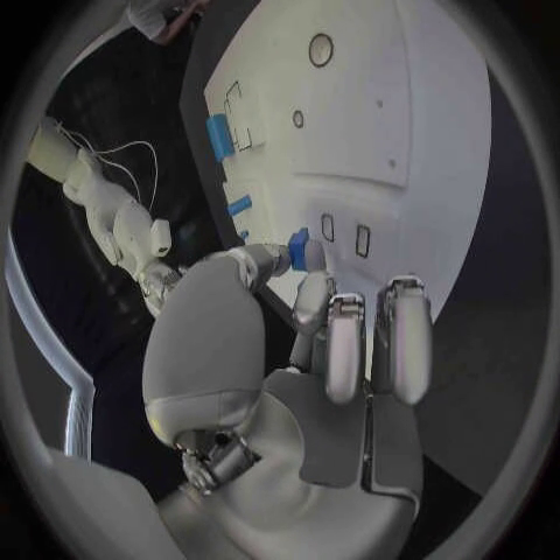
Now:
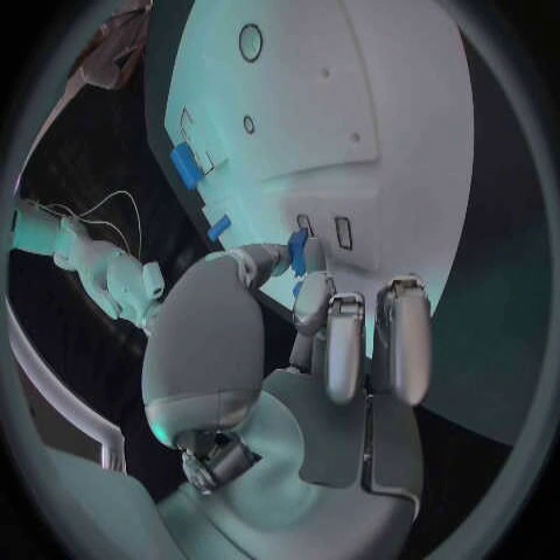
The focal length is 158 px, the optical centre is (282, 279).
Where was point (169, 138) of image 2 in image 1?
[207, 106]
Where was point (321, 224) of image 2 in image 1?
[343, 228]
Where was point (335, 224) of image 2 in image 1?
[356, 232]
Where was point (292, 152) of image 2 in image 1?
[333, 157]
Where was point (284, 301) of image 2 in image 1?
[284, 300]
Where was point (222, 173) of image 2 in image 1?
[255, 154]
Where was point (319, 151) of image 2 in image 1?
[357, 164]
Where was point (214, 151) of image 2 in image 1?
[254, 131]
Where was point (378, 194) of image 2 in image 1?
[399, 216]
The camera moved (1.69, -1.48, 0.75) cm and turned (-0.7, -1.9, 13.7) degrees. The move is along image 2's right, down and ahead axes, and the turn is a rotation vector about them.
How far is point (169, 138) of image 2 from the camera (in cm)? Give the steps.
In image 1: (207, 106)
Lens distortion: too large to triangulate
Depth by eye ~ 22.6 cm
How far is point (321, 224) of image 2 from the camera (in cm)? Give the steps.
In image 1: (343, 228)
Lens distortion: too large to triangulate
Depth by eye ~ 12.4 cm
